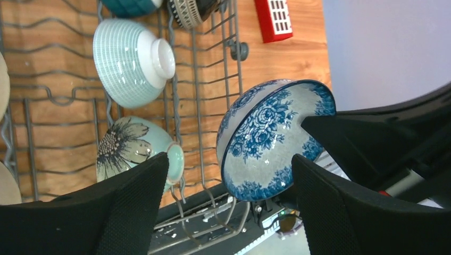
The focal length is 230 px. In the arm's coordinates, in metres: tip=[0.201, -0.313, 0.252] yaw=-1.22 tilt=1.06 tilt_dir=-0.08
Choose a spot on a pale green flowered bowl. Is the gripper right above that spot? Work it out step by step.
Pale green flowered bowl: at (135, 139)
Where the gripper would land: (134, 146)
Offset right in the image ~ -0.022 m
Offset up in the image ~ 0.011 m
Image right, in the arm's axes = (cos(yaw), sin(yaw)) = (cos(-1.22), sin(-1.22)) = (0.344, -0.939)
Image up, in the arm's axes = (-sin(yaw), cos(yaw)) = (0.939, 0.344)
Move = offset right * image right + offset up * image up = -0.022 * (0.344, -0.939) + 0.011 * (0.939, 0.344) = (0.003, 0.024) m
Goal = tip + move = (0.201, -0.313) + (0.003, 0.024) = (0.204, -0.289) m
Length of the move = sqrt(0.003**2 + 0.024**2) = 0.024 m
Lined up (within 0.02 m)? 0.024 >= 0.02, so no
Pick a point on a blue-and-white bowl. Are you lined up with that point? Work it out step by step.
Blue-and-white bowl: at (262, 135)
Where the gripper would land: (134, 146)
Offset right in the image ~ 0.081 m
Offset up in the image ~ 0.016 m
Image right, in the arm's axes = (cos(yaw), sin(yaw)) = (cos(-1.22), sin(-1.22)) = (0.344, -0.939)
Image up, in the arm's axes = (-sin(yaw), cos(yaw)) = (0.939, 0.344)
Move = offset right * image right + offset up * image up = 0.081 * (0.344, -0.939) + 0.016 * (0.939, 0.344) = (0.043, -0.071) m
Goal = tip + move = (0.201, -0.313) + (0.043, -0.071) = (0.244, -0.384) m
Length of the move = sqrt(0.043**2 + (-0.071)**2) = 0.083 m
Lined up (within 0.02 m)? 0.083 >= 0.02, so no
